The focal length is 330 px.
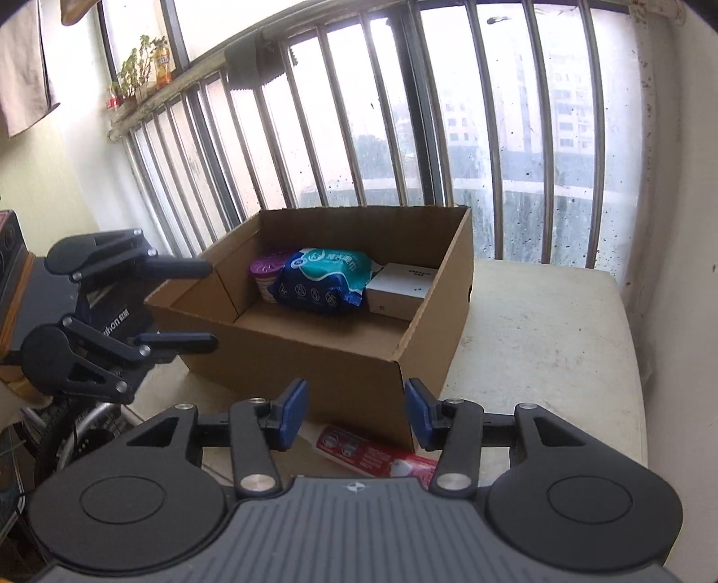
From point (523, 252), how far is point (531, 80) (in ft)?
1.39

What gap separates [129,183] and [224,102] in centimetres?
89.2

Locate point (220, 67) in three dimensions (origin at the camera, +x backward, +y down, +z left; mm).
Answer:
(-792, -755, 444)

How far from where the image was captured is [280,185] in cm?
99.5

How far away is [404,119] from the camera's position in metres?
0.75

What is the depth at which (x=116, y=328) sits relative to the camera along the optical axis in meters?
0.55

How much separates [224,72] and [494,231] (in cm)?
94.3

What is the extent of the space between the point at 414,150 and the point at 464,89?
22.0 centimetres

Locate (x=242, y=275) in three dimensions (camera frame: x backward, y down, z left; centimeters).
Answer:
(-46.0, -4.3, 16.9)

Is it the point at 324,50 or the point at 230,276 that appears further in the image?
the point at 324,50

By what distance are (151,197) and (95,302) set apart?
1.17 m

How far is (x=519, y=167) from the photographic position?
0.68 metres

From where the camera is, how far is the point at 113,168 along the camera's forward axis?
1.27m

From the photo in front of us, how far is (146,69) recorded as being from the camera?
897 mm

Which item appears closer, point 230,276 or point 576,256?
point 230,276

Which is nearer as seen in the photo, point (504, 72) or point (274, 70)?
point (504, 72)

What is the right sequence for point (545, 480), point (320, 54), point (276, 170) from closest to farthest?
point (545, 480) → point (320, 54) → point (276, 170)

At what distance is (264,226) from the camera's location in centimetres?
48.0

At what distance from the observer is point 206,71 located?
810 millimetres

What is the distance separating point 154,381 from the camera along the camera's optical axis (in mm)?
390

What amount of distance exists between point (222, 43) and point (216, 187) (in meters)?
0.55

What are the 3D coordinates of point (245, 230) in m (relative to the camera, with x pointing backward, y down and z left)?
(-0.455, -0.109, 0.166)

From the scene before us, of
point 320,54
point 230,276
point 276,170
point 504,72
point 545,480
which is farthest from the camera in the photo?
point 276,170
